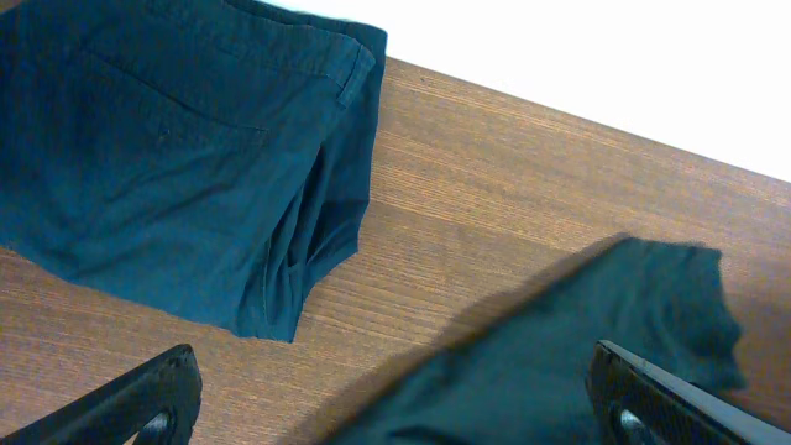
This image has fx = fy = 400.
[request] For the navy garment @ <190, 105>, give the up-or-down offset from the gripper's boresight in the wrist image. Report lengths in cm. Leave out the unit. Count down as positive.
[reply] -2.3
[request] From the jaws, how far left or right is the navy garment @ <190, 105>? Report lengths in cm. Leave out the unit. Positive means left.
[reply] +14.7
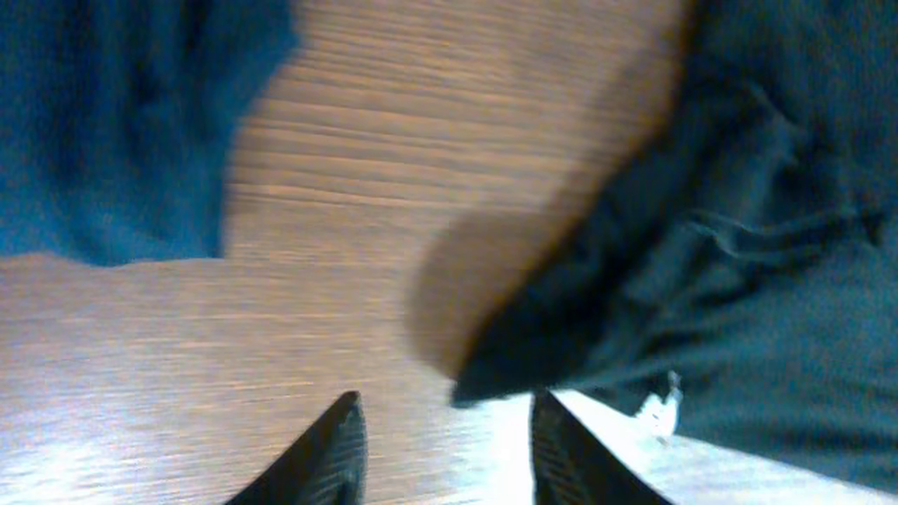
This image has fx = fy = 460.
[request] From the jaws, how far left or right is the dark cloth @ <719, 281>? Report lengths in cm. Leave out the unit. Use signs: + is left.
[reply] -12.8
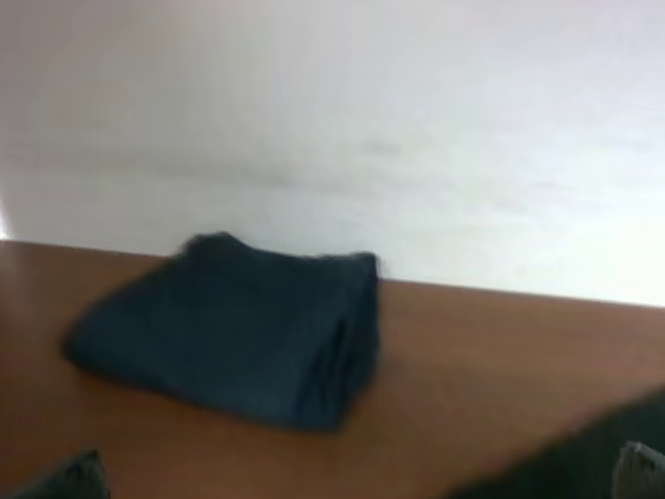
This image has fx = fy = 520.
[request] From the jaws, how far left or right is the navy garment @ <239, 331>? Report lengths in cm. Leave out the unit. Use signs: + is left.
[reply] +11.9
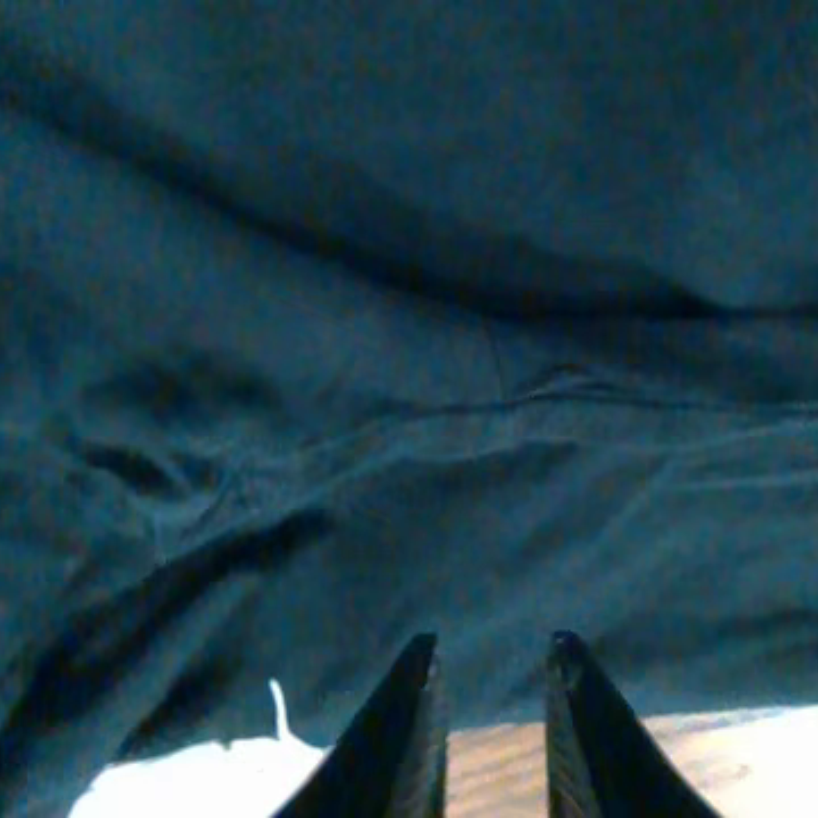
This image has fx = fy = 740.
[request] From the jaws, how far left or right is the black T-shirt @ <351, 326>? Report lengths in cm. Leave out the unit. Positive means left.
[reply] +2.7
